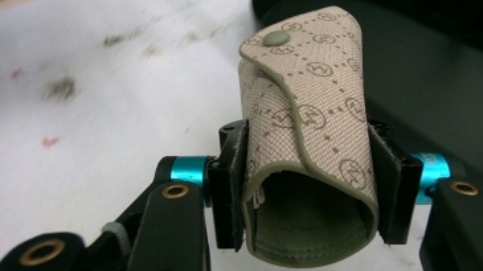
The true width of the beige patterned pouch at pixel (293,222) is 4 cm.
